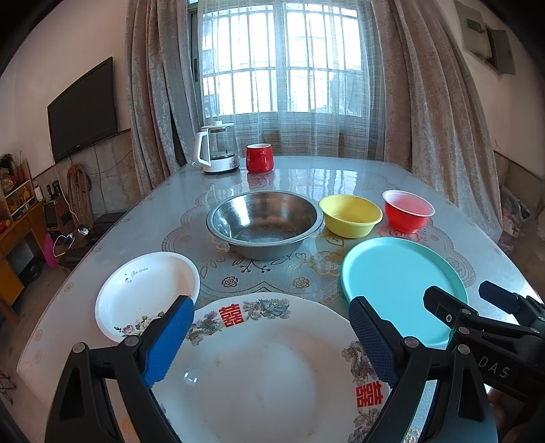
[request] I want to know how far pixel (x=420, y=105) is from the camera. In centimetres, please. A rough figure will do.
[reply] 65 cm or so.
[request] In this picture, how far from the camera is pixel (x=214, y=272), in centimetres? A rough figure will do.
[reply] It's roughly 29 cm from the lens.
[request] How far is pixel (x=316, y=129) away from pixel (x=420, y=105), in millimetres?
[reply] Approximately 572 mm.
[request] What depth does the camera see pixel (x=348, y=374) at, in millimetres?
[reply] Around 138 mm.
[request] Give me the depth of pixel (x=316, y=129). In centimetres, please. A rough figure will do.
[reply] 96 cm or so.
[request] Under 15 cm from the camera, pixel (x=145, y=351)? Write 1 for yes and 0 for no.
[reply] 1
